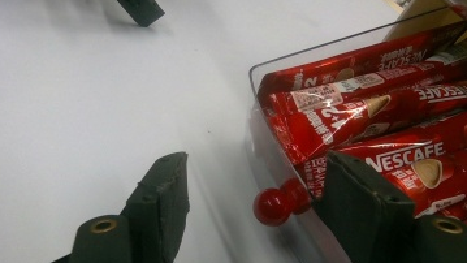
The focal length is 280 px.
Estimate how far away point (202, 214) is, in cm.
15.4
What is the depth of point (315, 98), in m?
0.144
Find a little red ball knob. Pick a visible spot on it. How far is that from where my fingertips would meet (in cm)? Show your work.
Where the fingertips would meet: at (252, 170), depth ~ 11.2 cm
Little red ball knob: at (271, 203), depth ~ 10.7 cm
Ahead = object depth - fingertip depth = 10.7 - 11.2 = -0.5 cm
Right of the fingertips ~ 0.7 cm
Down from the fingertips ~ 1.2 cm
Distance = sqrt(ahead**2 + right**2 + down**2) = sqrt((-0.5)**2 + 0.7**2 + 1.2**2) = 1.5 cm
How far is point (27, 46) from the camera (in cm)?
19.7
